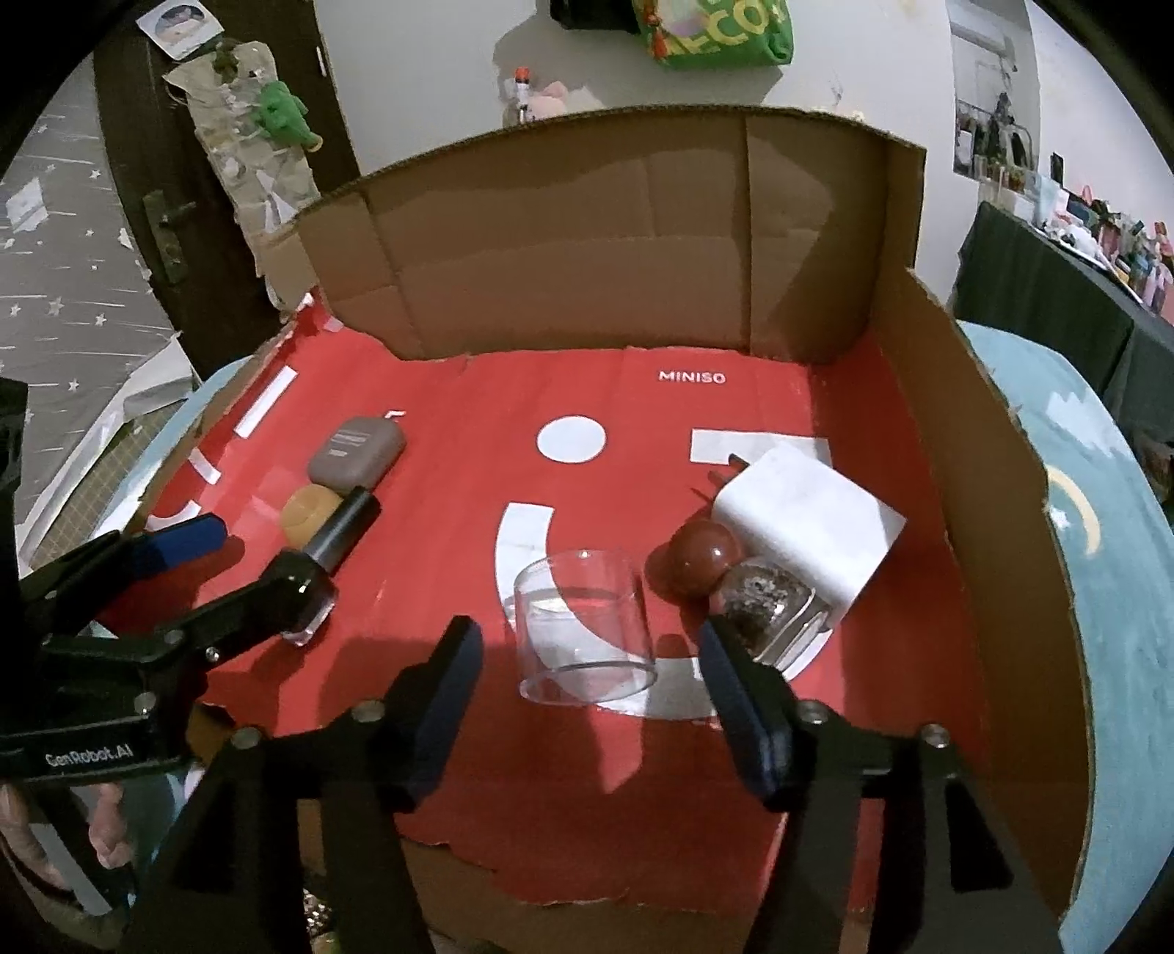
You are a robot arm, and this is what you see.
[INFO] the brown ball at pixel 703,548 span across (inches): 1
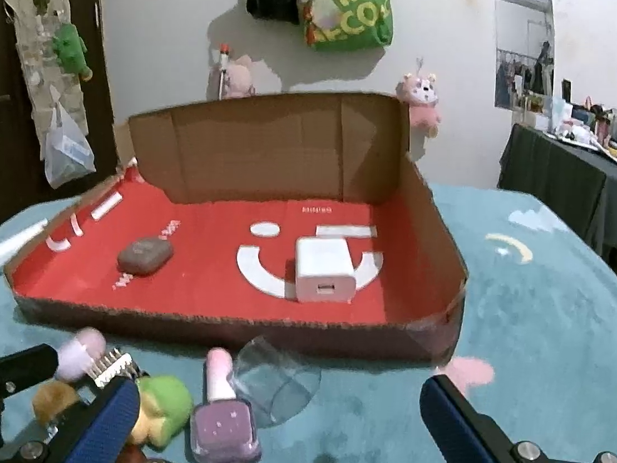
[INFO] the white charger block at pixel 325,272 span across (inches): 2
